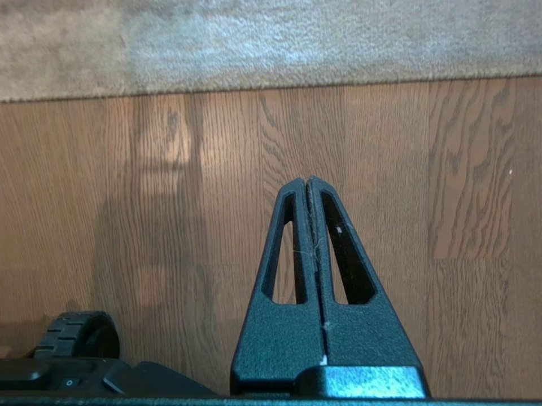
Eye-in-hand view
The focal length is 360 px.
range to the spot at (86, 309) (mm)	608
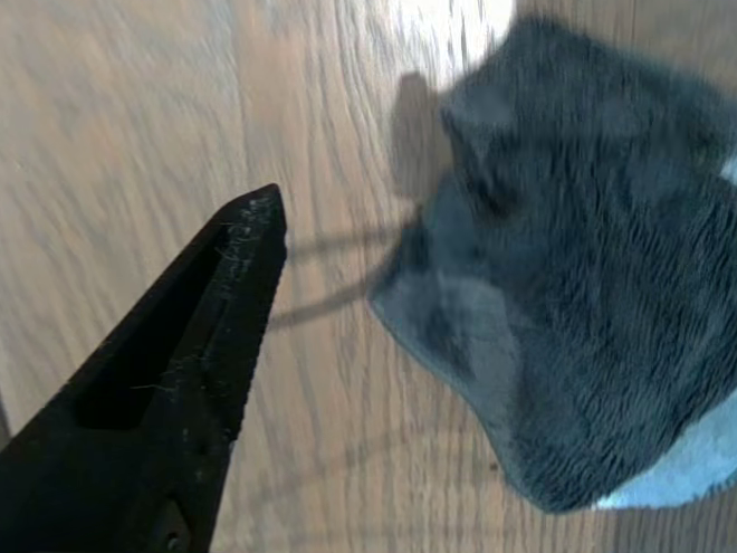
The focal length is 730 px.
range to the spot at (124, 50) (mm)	247
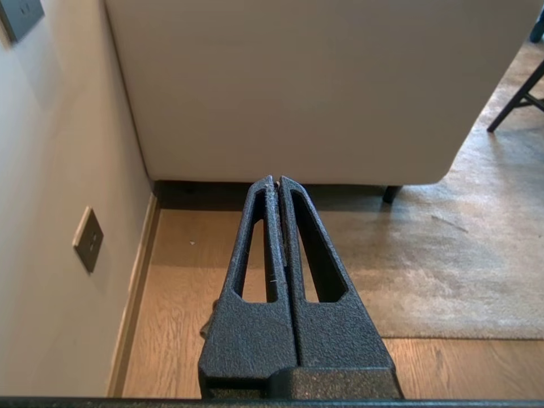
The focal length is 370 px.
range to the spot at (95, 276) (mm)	655
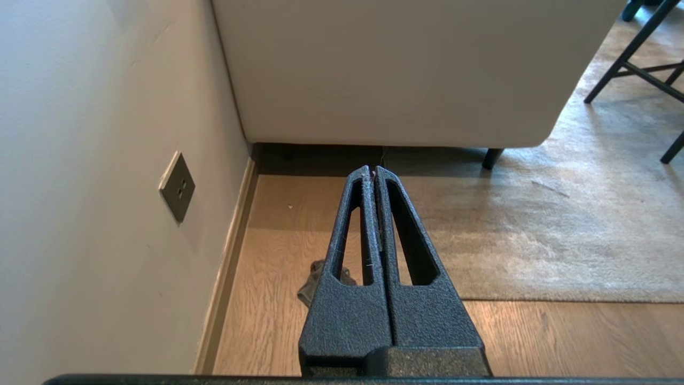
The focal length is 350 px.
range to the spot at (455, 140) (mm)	965
